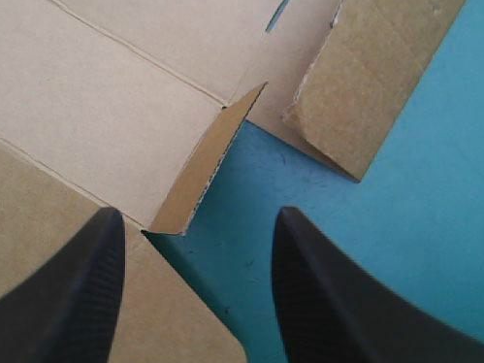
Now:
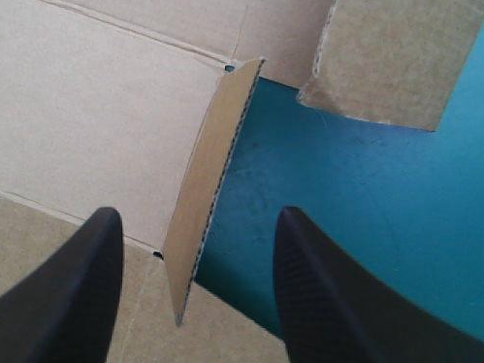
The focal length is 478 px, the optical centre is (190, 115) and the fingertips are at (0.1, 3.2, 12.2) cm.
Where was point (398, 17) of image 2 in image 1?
[347, 86]
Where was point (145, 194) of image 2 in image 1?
[144, 184]
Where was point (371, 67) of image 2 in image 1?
[327, 112]
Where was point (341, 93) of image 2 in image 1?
[307, 121]
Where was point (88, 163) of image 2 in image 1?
[105, 152]
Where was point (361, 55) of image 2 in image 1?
[322, 101]
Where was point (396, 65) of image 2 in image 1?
[342, 117]
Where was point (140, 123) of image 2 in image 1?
[152, 132]
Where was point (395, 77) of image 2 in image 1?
[340, 125]
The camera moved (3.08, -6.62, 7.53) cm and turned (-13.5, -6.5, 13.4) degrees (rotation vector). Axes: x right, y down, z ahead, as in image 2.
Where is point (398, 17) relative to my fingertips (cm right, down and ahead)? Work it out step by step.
In image 1: (347, 86)
Lens distortion: small
Corrected for the turn = (347, 86) rotated by (13.5, 6.5, -13.4) degrees = (394, -81)
Disparity in y = -81 − 17 = -98 px
Pixels from centre = -81 − 115 = -196 px
Depth = (focal length × move down − pixels from centre × move ahead) ÷ disparity = (478 × (-6.62) − (-196) × 7.53) ÷ (-98) = (-3164.36 − (-1475.88)) ÷ (-98) = -1688.48 ÷ (-98) = 17.2 cm
Right of the camera = (x − centre x) × depth ÷ focal length = (398 − 190) × 17.2 ÷ 478 = 7.5 cm
Down from the camera = (y − centre y) × depth ÷ focal length = (17 − 115) × 17.2 ÷ 478 = -3.5 cm
Offset = (right, down, depth) − fingertips = (7.5, -3.5, 17.2) − (0.1, 3.2, 12.2) = (7.4, -6.7, 5.0) cm
Between the fingers? no
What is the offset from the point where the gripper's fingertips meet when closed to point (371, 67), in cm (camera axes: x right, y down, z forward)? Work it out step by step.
In image 1: (327, 112)
Lens distortion: small
Corrected for the turn = (327, 112) rotated by (13.5, 6.5, -13.4) degrees = (376, -46)
Disparity in y = -46 − 67 = -113 px
Pixels from centre = -46 − 115 = -161 px
Depth = (focal length × move down − pixels from centre × move ahead) ÷ disparity = (478 × (-6.62) − (-161) × 7.53) ÷ (-113) = (-3164.36 − (-1212.33)) ÷ (-113) = -1952.03 ÷ (-113) = 17.3 cm
Right of the camera = (x − centre x) × depth ÷ focal length = (371 − 190) × 17.3 ÷ 478 = 6.6 cm
Down from the camera = (y − centre y) × depth ÷ focal length = (67 − 115) × 17.3 ÷ 478 = -1.7 cm
Offset = (right, down, depth) − fingertips = (6.6, -1.7, 17.3) − (0.1, 3.2, 12.2) = (6.5, -4.9, 5.1) cm
Between the fingers? no
